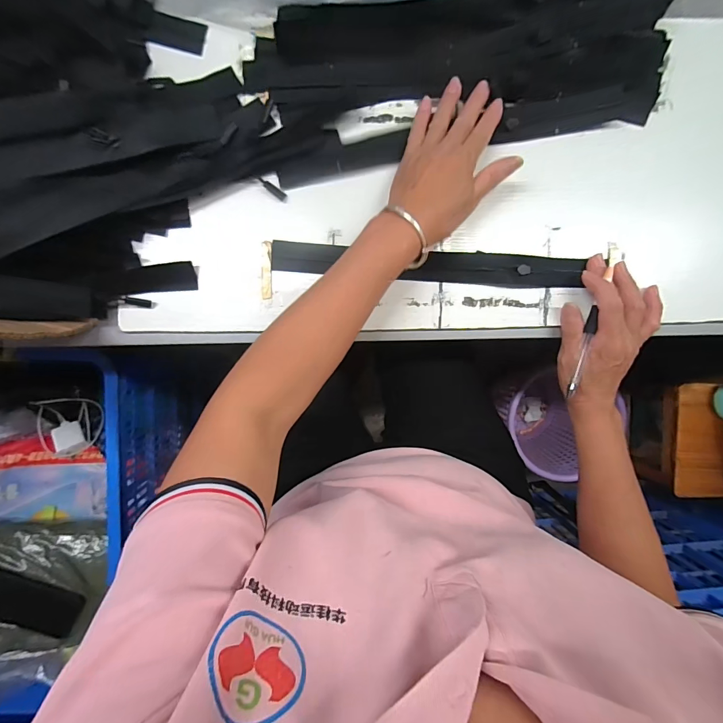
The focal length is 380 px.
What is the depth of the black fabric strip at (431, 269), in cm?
39.7
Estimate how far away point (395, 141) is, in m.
0.381
